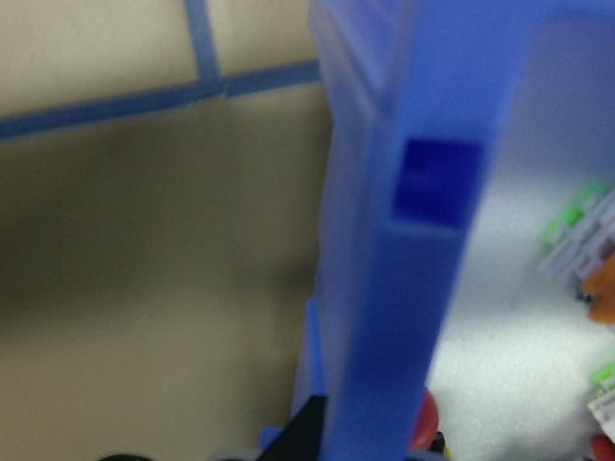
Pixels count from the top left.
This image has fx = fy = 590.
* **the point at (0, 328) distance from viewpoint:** 0.282 m
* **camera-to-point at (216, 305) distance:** 0.291 m
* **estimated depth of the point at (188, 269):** 0.284 m
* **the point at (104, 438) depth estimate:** 0.301 m
